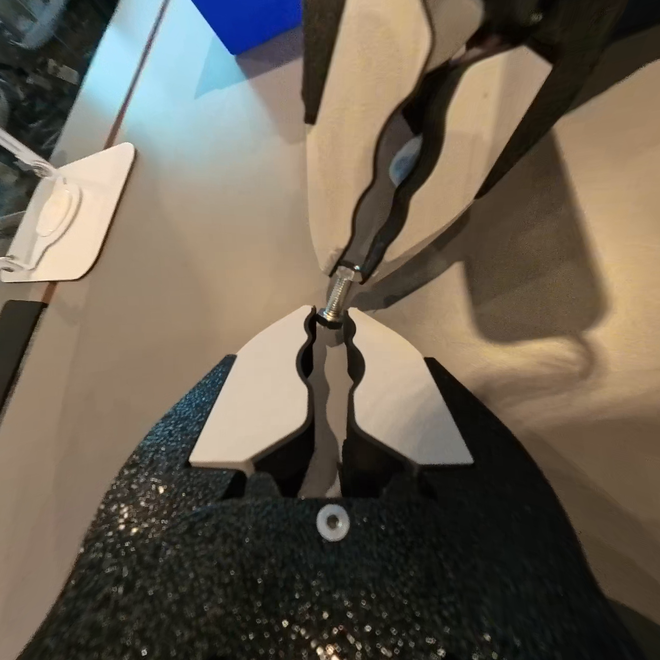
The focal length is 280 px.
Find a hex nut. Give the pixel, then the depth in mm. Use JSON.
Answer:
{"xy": [347, 274], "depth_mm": 125}

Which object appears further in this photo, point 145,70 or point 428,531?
point 145,70

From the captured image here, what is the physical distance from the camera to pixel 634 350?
0.10 metres

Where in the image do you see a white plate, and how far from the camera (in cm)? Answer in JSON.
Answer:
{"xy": [67, 221], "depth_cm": 31.4}

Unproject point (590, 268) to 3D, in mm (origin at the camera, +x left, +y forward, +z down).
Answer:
(-108, 115, -26)

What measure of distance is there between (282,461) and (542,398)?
10.5 cm

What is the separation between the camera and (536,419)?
0.11 meters

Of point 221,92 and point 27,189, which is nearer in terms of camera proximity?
point 221,92

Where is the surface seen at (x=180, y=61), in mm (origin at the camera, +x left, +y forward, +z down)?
(175, 324, -315)

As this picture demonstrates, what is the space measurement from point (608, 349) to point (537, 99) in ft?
0.30

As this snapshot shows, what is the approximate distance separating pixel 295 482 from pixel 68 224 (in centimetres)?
38.4

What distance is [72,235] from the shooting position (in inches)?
12.22

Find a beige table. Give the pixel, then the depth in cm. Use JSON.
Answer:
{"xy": [214, 214], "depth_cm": 22.6}

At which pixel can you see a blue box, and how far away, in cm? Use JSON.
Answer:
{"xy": [250, 21], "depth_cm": 24.6}

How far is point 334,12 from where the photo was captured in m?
0.07

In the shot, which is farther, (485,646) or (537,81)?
(537,81)

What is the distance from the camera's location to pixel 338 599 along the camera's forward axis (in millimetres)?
41

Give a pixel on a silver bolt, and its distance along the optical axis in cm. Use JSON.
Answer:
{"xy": [336, 296], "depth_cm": 13.1}

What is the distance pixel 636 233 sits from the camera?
11.2cm

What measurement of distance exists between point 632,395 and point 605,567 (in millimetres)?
58

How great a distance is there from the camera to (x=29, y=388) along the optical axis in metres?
0.27

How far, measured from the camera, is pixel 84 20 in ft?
6.95
